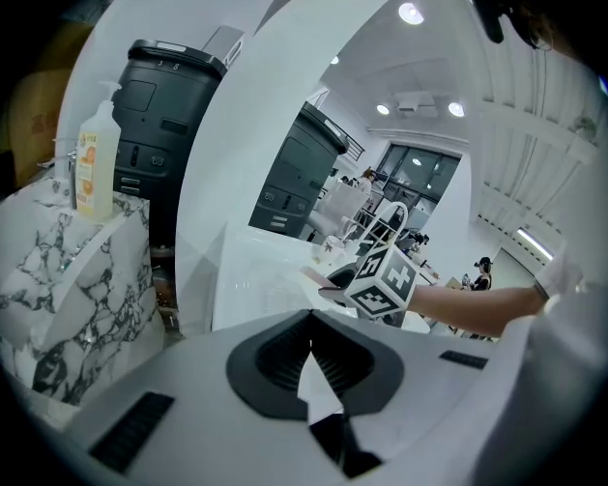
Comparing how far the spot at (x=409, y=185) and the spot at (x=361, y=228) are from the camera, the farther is the spot at (x=409, y=185).
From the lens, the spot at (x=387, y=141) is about 5.39m away.
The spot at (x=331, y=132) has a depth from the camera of 0.63m.
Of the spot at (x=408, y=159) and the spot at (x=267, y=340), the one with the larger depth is the spot at (x=408, y=159).
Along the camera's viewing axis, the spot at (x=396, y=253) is 0.18m out.
